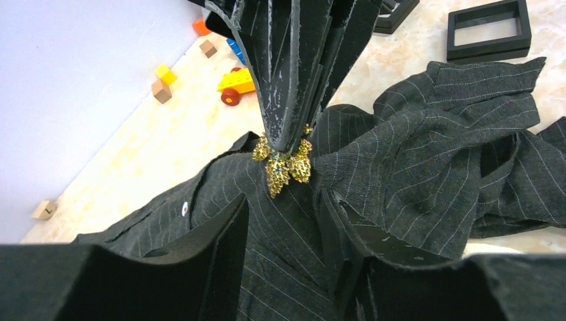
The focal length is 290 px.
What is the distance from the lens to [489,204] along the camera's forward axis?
197mm

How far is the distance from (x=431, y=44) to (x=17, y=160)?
681mm

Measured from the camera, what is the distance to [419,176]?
193 millimetres

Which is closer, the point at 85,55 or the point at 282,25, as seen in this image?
the point at 282,25

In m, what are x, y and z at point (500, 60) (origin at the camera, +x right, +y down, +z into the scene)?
(0.216, -0.101, 0.288)

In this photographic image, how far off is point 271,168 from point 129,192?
39.9 centimetres

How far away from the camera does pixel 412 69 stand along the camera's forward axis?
33.3cm

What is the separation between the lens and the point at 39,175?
1.735 feet

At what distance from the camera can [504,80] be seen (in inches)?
8.21

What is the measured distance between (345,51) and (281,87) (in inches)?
1.39

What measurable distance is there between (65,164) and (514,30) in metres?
0.732

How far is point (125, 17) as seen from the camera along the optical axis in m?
0.567

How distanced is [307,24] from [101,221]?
472 millimetres

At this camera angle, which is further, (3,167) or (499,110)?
(3,167)

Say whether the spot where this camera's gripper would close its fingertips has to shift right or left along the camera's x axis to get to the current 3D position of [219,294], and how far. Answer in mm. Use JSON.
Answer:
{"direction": "left", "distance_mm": 18}

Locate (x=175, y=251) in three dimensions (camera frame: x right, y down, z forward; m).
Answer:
(-0.029, 0.023, 0.073)

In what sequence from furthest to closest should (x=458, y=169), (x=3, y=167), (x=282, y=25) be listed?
(x=3, y=167) → (x=458, y=169) → (x=282, y=25)

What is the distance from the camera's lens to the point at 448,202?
0.633 ft

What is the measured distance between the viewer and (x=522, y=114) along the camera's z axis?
0.198 meters

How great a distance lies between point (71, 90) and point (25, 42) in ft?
0.307

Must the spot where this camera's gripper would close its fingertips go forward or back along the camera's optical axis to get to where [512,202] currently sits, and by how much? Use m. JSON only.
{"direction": "forward", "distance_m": 0.041}

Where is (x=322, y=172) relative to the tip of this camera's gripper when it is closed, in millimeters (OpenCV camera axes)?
(19, -13, 11)

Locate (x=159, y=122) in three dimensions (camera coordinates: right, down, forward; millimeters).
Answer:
(-239, -71, 538)

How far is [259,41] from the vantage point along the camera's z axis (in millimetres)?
154

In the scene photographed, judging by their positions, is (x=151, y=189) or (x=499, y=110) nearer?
(x=499, y=110)

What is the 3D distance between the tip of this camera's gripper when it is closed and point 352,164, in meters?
0.043

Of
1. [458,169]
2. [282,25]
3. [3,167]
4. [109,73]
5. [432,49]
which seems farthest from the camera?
[109,73]
